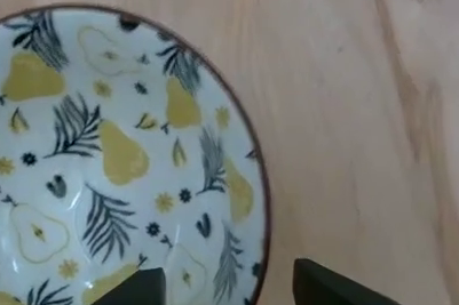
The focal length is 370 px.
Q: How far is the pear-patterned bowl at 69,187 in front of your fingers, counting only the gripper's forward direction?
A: 44 mm
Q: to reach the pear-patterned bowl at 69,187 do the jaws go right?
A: nope
